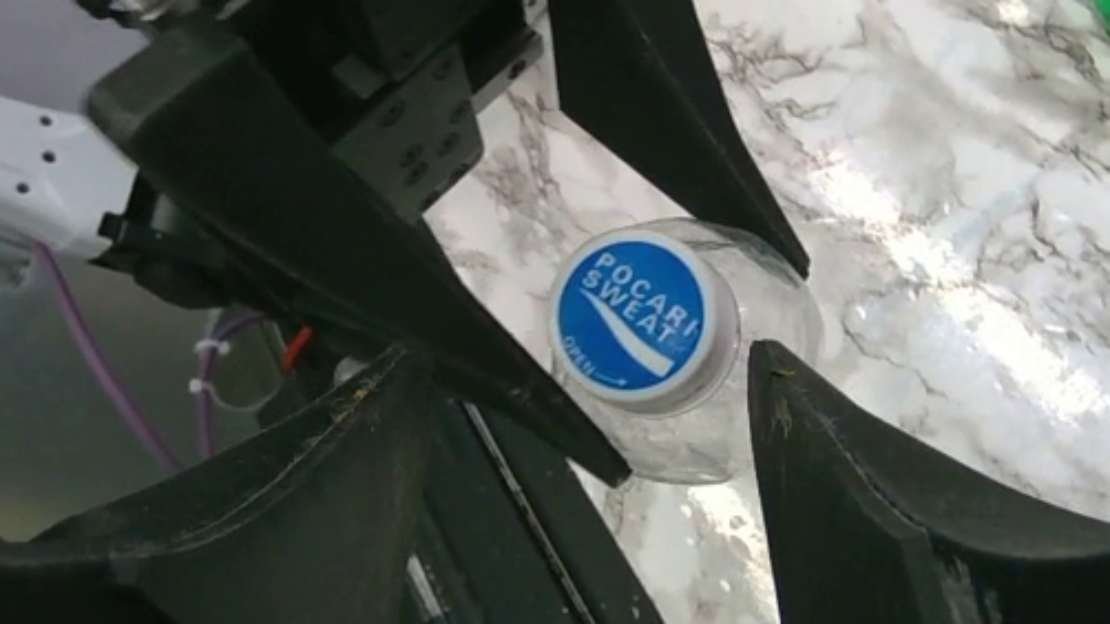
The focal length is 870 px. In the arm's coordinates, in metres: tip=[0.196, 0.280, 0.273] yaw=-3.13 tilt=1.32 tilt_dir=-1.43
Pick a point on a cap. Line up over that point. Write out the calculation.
Cap: pixel (644, 319)
Going straight down, the gripper lands at: (587, 360)
Gap right in the picture ~ 0.013 m
Gap up in the picture ~ 0.005 m
Picture right, in the arm's axes = (cos(yaw), sin(yaw)) = (cos(-3.13), sin(-3.13)) = (-1.000, -0.012)
Picture up, in the arm's axes = (-sin(yaw), cos(yaw)) = (0.012, -1.000)
Move = gap right * picture right + gap up * picture up = 0.013 * (-1.000, -0.012) + 0.005 * (0.012, -1.000) = (-0.013, -0.005) m
Goal = tip + move = (0.196, 0.280) + (-0.013, -0.005) = (0.183, 0.275) m
Distance to move = sqrt((-0.013)**2 + (-0.005)**2) = 0.014 m
Already lined up (within 0.02 m)? 0.014 < 0.02, so yes
